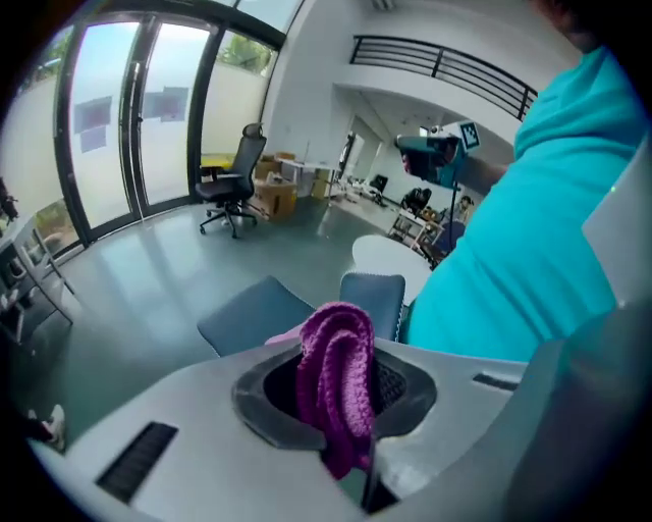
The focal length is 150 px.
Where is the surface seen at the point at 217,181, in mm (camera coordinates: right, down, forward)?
(-1197, -845, 1364)

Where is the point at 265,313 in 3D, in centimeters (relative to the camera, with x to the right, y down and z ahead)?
(-24.7, 21.4, 56.9)

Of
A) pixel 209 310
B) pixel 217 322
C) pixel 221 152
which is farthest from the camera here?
pixel 221 152

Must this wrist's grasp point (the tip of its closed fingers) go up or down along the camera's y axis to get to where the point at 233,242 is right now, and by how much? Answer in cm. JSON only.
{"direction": "up", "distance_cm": 23.6}

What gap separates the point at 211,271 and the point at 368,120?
5.601 m

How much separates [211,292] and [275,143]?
2.321 m

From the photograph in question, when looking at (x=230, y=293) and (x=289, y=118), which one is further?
(x=289, y=118)

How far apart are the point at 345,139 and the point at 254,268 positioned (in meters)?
4.002

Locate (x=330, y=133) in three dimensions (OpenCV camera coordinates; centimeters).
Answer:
(6.5, -281.0, 285.5)

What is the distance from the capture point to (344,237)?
2.274 metres

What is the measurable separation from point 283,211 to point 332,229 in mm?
778

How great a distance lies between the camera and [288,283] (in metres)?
1.291

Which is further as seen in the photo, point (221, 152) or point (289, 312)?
point (221, 152)

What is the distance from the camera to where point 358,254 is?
25.76 inches

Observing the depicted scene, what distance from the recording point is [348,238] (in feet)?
7.538

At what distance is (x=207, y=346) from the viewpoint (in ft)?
2.351

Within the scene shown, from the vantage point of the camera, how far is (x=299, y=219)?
2.273 m

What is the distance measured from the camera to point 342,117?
2815 mm

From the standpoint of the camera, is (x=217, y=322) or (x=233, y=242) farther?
(x=233, y=242)

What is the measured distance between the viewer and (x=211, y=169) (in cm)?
136.1

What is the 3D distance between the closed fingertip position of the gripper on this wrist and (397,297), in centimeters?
22.4

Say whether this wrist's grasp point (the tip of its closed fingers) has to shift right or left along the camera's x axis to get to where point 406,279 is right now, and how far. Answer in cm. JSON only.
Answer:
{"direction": "right", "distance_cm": 33.1}

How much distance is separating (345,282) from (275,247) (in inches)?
49.82

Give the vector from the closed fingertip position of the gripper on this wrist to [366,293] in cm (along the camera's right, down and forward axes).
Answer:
(9.5, 3.6, 29.0)

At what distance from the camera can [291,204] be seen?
7.166ft

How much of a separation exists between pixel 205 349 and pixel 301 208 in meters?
2.425

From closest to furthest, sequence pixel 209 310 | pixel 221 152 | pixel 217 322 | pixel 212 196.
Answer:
1. pixel 217 322
2. pixel 209 310
3. pixel 212 196
4. pixel 221 152
